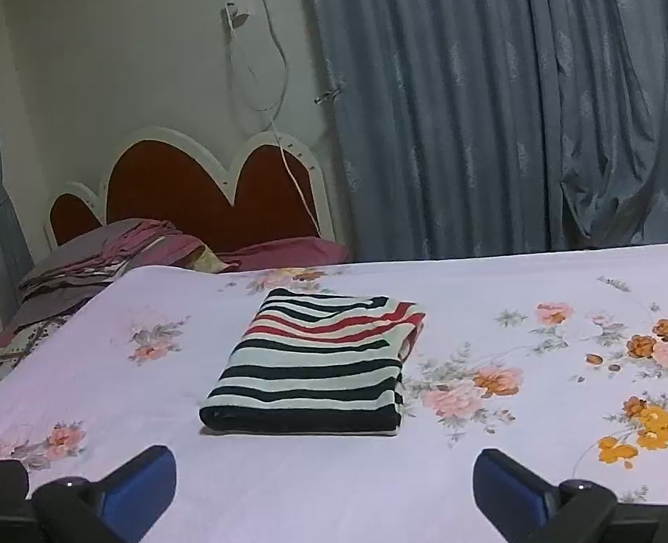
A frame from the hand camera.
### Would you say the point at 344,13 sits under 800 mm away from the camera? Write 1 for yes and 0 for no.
0

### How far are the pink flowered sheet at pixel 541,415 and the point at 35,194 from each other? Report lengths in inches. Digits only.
99.1

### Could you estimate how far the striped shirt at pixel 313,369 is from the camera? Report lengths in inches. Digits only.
24.5

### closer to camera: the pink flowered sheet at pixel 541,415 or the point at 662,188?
pink flowered sheet at pixel 541,415

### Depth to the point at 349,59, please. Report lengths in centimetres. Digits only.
180.7

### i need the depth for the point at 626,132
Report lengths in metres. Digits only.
1.556

